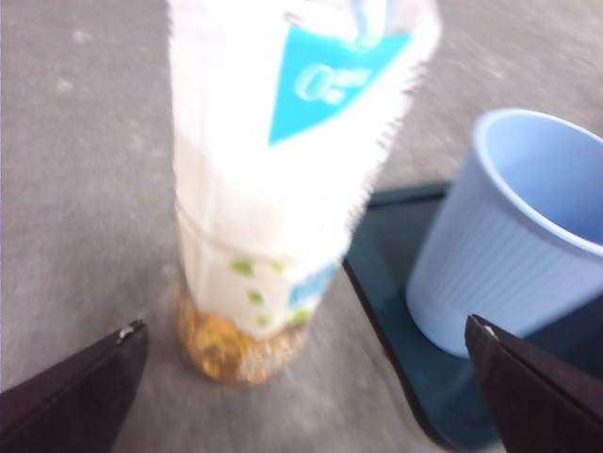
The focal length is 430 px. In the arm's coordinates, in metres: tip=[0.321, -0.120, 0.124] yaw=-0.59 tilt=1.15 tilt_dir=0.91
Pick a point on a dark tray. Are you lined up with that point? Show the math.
Dark tray: at (438, 381)
Where the gripper would land if lowered vertically: (276, 445)
Offset right in the picture ≈ 0.081 m
Offset up in the picture ≈ 0.032 m
Picture right, in the arm's axes = (cos(yaw), sin(yaw)) = (cos(-0.59), sin(-0.59)) = (0.831, -0.556)
Picture up, in the arm's axes = (-sin(yaw), cos(yaw)) = (0.556, 0.831)
Move = offset right · picture right + offset up · picture up = 0.081 · (0.831, -0.556) + 0.032 · (0.556, 0.831) = (0.085, -0.018) m
New position = tip + move = (0.321, -0.120) + (0.085, -0.018) = (0.406, -0.138) m
Distance to move = √(0.085² + (-0.018)²) = 0.087 m
Lined up (within 0.02 m)? 0.087 ≥ 0.02, so no
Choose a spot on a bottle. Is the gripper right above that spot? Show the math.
Bottle: at (292, 90)
Where the gripper would land if lowered vertically: (276, 445)
Offset right in the picture ≈ -0.015 m (measured in the arm's xy plane; from this camera angle, the point appears right of the landing spot)
Offset up in the picture ≈ 0.017 m
Picture right, in the arm's axes = (cos(yaw), sin(yaw)) = (cos(-0.59), sin(-0.59)) = (0.831, -0.556)
Picture up, in the arm's axes = (-sin(yaw), cos(yaw)) = (0.556, 0.831)
Move = offset right · picture right + offset up · picture up = -0.015 · (0.831, -0.556) + 0.017 · (0.556, 0.831) = (-0.003, 0.022) m
New position = tip + move = (0.321, -0.120) + (-0.003, 0.022) = (0.318, -0.098) m
Distance to move = √((-0.003)² + 0.022²) = 0.022 m
Lined up (within 0.02 m)? 0.022 ≥ 0.02, so no
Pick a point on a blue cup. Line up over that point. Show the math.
Blue cup: at (512, 254)
Where the gripper would land if lowered vertically: (276, 445)
Offset right in the picture ≈ 0.078 m
Offset up in the picture ≈ 0.042 m
Picture right, in the arm's axes = (cos(yaw), sin(yaw)) = (cos(-0.59), sin(-0.59)) = (0.831, -0.556)
Picture up, in the arm's axes = (-sin(yaw), cos(yaw)) = (0.556, 0.831)
Move = offset right · picture right + offset up · picture up = 0.078 · (0.831, -0.556) + 0.042 · (0.556, 0.831) = (0.088, -0.008) m
New position = tip + move = (0.321, -0.120) + (0.088, -0.008) = (0.409, -0.128) m
Distance to move = √(0.088² + (-0.008)²) = 0.088 m
Lined up before the move (within 0.02 m)? 0.088 ≥ 0.02, so no
